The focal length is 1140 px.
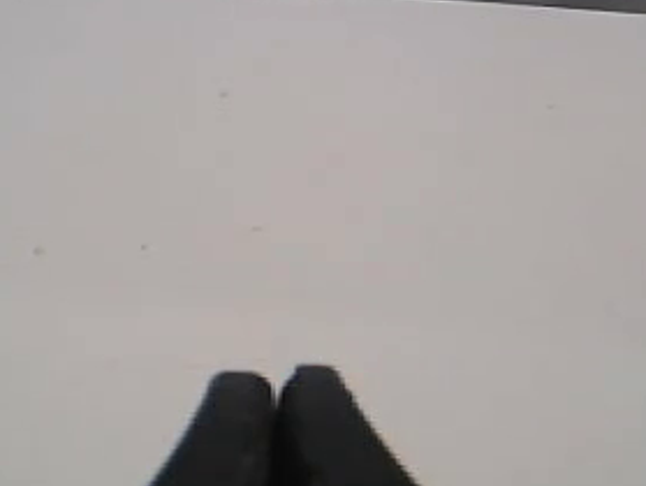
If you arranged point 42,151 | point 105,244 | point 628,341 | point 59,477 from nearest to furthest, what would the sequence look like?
point 59,477, point 628,341, point 105,244, point 42,151

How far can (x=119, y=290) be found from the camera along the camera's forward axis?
0.44 m

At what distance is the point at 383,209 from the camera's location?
19.73 inches

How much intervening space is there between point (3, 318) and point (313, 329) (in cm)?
11.7

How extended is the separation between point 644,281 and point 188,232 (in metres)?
0.19

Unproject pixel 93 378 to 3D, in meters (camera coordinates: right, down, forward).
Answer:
(-0.081, 0.048, 0.401)

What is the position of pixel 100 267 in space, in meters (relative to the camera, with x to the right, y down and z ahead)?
(-0.090, 0.010, 0.456)

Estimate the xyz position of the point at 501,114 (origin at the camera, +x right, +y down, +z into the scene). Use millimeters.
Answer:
(90, -65, 579)

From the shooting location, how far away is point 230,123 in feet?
1.83

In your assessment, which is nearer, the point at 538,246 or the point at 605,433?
the point at 605,433

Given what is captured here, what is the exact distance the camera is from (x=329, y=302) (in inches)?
17.47

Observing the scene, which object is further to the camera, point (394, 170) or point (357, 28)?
point (357, 28)

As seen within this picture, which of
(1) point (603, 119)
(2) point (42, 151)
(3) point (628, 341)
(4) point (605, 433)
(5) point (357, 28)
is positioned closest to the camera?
(4) point (605, 433)

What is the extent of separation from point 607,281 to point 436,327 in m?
0.08

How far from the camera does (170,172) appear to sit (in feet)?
1.70

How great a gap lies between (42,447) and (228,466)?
0.969ft

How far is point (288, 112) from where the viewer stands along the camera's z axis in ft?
1.88

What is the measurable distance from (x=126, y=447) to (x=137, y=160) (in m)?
0.18

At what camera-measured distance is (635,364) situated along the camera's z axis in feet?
1.39

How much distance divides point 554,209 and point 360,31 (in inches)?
7.99

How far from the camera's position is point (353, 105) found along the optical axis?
1.902ft

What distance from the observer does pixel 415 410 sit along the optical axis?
39.7 centimetres

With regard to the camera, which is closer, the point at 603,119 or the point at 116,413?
the point at 116,413
